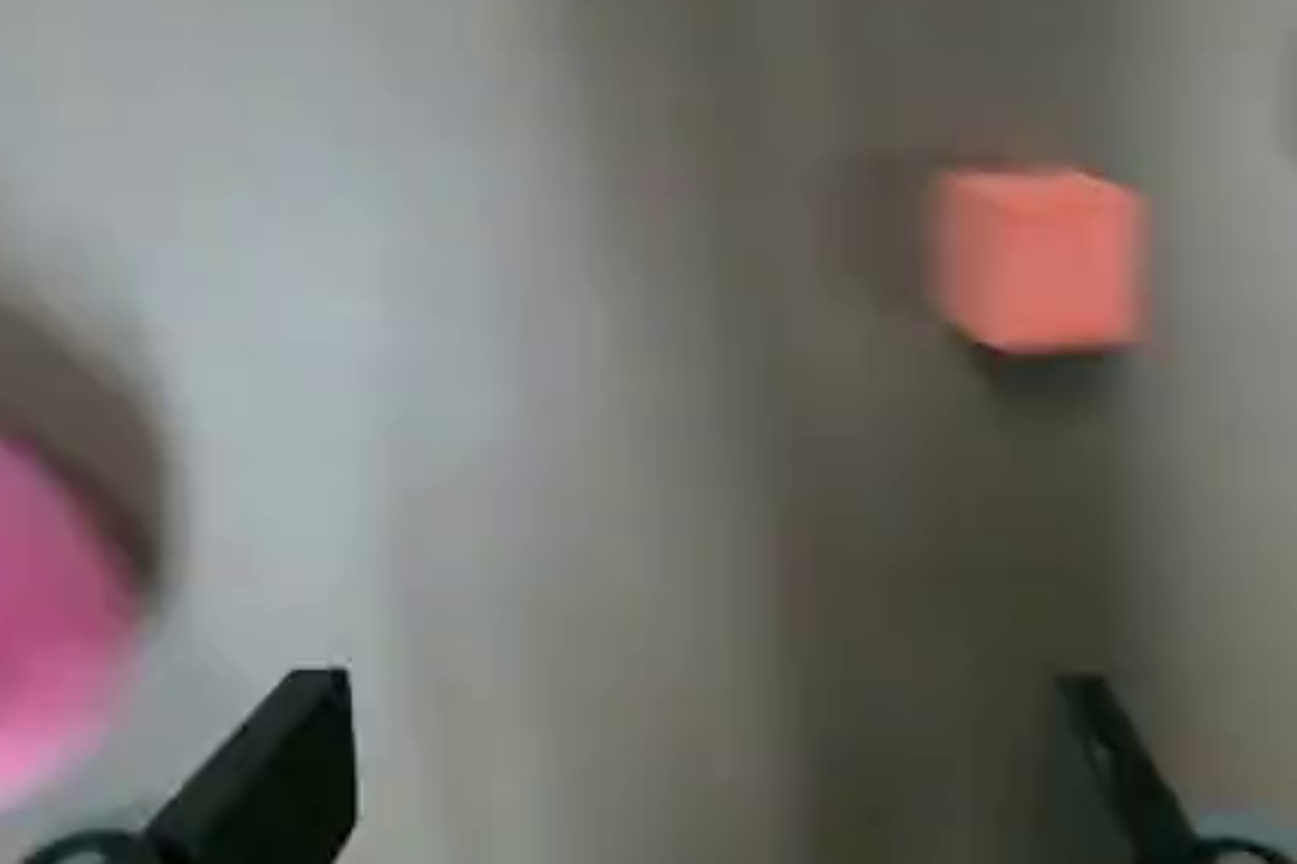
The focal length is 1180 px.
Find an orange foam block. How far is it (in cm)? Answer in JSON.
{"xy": [1037, 247], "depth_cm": 47.9}
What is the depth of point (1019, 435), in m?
0.568
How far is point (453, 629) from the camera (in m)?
0.527
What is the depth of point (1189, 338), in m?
0.574
